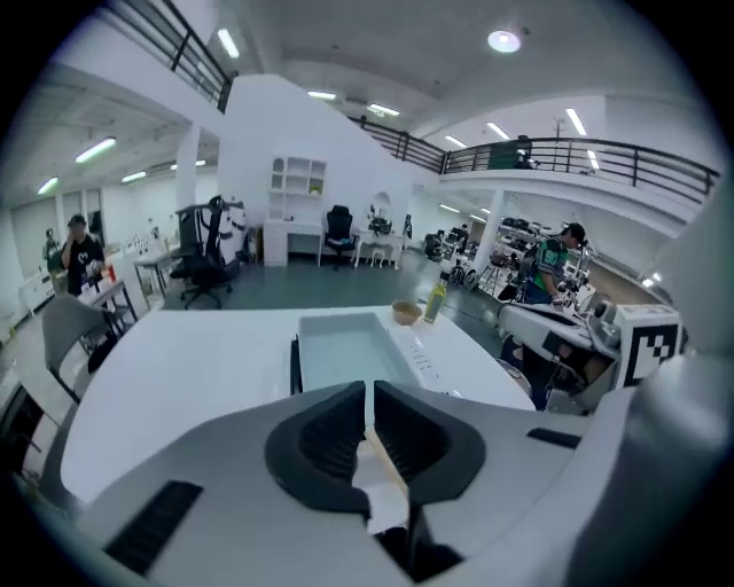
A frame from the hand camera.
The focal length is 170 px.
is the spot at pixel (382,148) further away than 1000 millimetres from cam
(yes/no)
Yes.
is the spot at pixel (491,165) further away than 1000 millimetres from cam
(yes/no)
Yes.
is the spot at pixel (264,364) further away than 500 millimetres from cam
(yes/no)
No.
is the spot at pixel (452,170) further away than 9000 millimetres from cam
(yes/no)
No.
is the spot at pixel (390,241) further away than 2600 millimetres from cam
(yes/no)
Yes.
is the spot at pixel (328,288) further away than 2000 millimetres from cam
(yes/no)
Yes.
